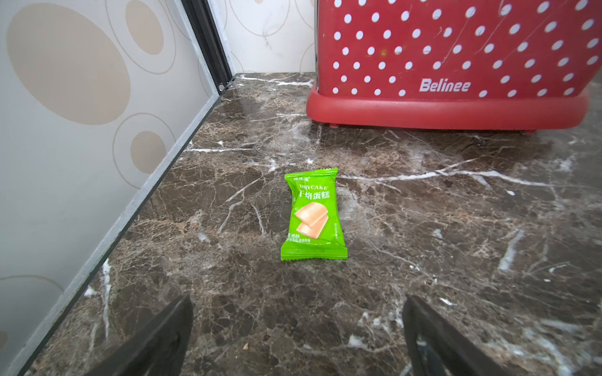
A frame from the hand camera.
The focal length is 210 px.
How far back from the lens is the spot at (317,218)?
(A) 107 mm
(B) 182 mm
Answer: B
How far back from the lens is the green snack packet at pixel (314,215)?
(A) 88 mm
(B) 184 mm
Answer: B
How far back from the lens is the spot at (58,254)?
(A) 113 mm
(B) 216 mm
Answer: B
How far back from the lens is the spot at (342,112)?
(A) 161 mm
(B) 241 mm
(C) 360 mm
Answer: B
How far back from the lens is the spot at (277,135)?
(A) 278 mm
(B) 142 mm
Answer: A
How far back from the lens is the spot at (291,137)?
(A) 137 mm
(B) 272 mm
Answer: B
